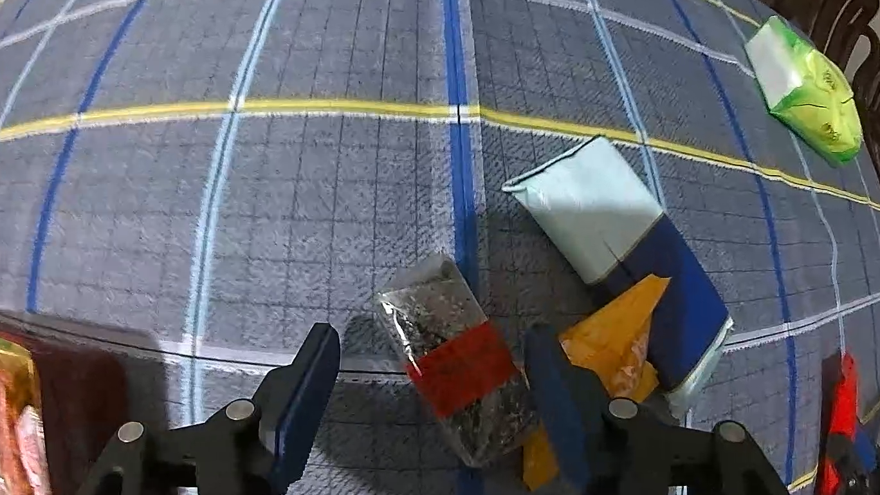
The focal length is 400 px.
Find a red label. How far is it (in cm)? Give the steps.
Pixel: (456, 366)
Opposite edges: (421, 395), (507, 344)
Size in the image = √((507 − 421)² + (395 − 344)²) = 100 px
True size ≈ 2.7 cm
Depth = focal length × true size / size in the image = 400 × 2.7 / 100 = 10.8 cm
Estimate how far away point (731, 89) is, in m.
0.23
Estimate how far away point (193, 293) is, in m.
0.13
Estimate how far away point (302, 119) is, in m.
0.16
